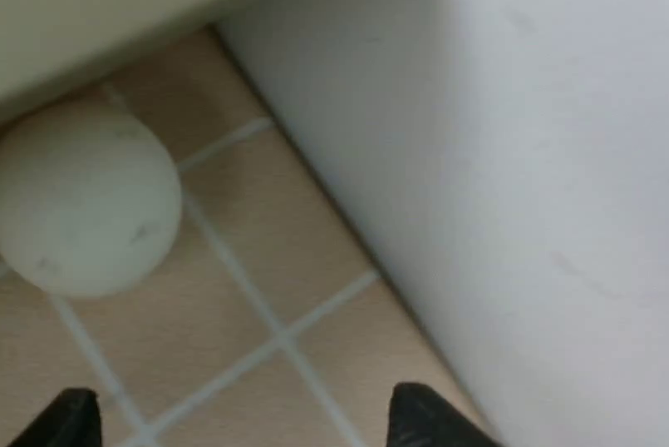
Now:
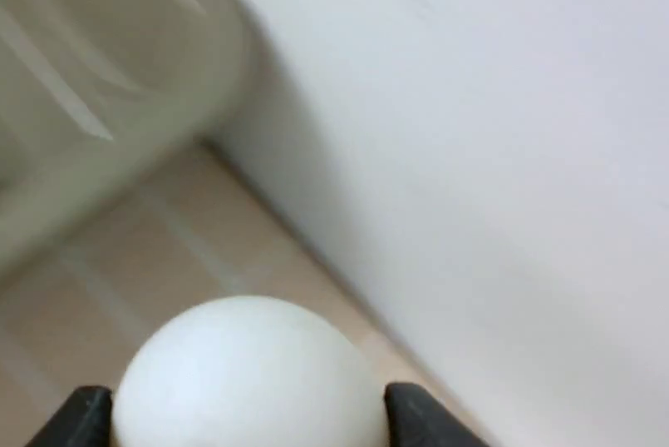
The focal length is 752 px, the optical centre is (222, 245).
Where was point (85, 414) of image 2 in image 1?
on the gripper
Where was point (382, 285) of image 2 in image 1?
[385, 176]
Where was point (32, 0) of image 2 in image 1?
out of view
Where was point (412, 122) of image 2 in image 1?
out of view
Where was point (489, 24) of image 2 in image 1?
out of view
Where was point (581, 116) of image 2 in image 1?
out of view
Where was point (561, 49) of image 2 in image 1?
out of view
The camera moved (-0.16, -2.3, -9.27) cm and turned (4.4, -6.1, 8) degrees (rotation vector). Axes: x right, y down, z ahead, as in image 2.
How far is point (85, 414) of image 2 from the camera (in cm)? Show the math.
Match in image 1: it moves with the camera, so can't triangulate
Depth by eye ≈ 10.4 cm
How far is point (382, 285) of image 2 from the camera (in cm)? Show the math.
Match in image 1: (385, 176)
Lens distortion: small
Without the rotation = (385, 176) rotated by (-4.4, 6.1, -8) degrees = (462, 204)
Disparity in y = 204 - 285 = -81 px
Pixels from centre = 204 - 245 = -41 px
Depth = (focal length · move down - pixels from centre · move ahead) / disparity = (752 · (-2.3) - (-41) · (-9.27)) / (-81) = (-1729.6 - 380.07) / (-81) = -2109.67 / (-81) = 26.0 cm
